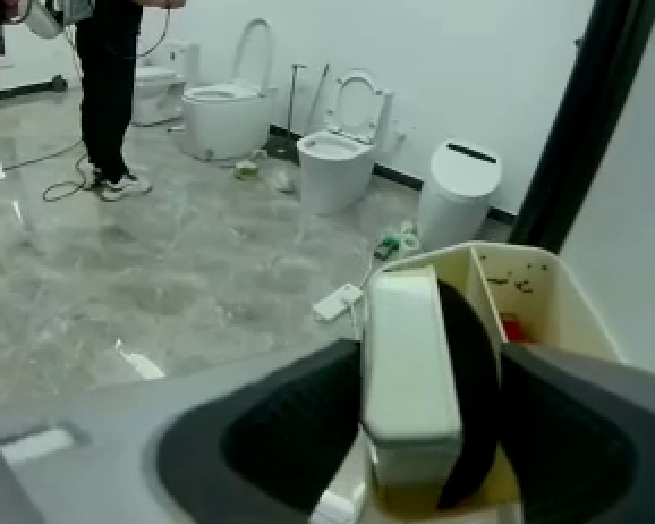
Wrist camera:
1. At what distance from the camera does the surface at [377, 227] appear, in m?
The depth of the surface at [377, 227] is 1.98 m.
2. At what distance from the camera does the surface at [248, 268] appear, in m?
The depth of the surface at [248, 268] is 1.63 m.
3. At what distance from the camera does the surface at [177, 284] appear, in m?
The depth of the surface at [177, 284] is 1.50 m.
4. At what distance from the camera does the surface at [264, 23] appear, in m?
The depth of the surface at [264, 23] is 2.13 m.
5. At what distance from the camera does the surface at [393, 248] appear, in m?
The depth of the surface at [393, 248] is 1.79 m.
